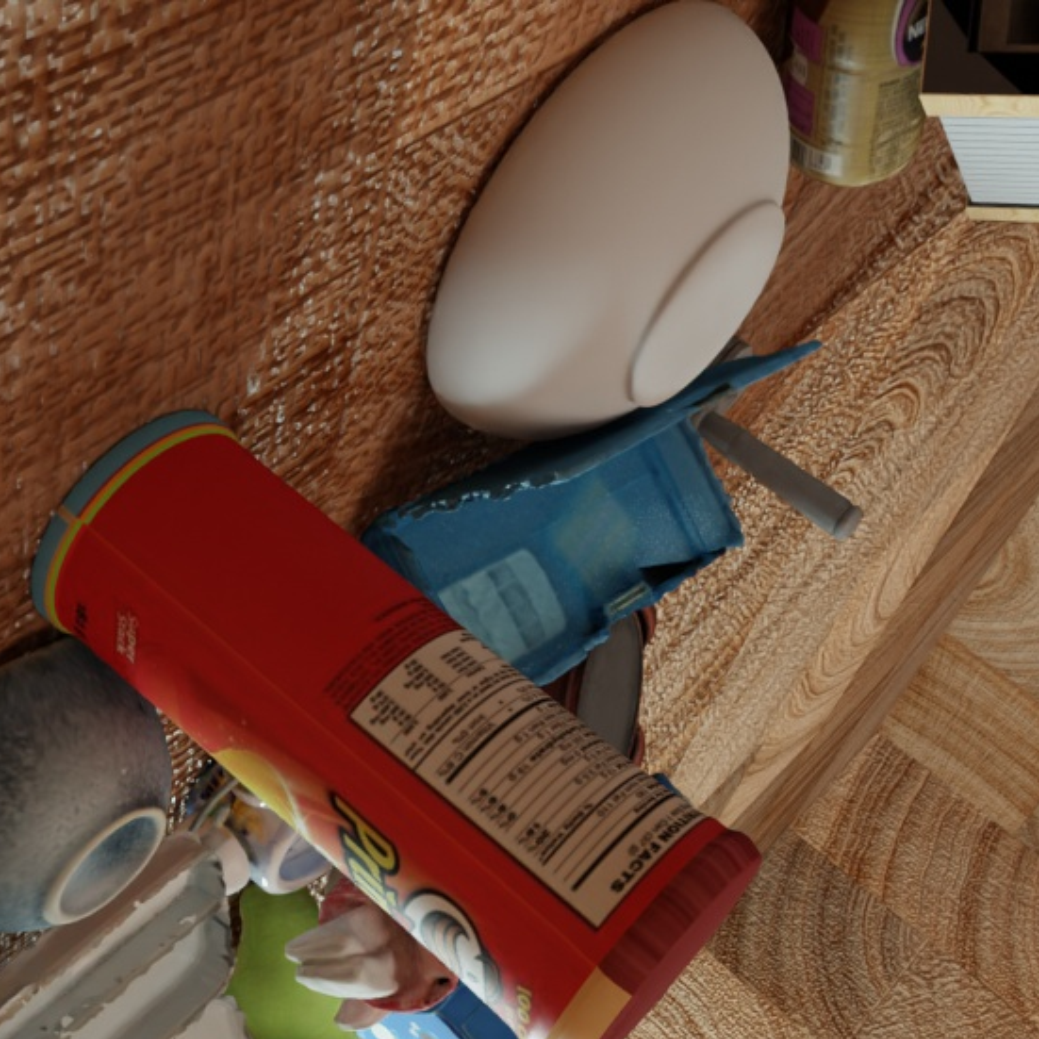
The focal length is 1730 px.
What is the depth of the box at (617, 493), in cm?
72.6
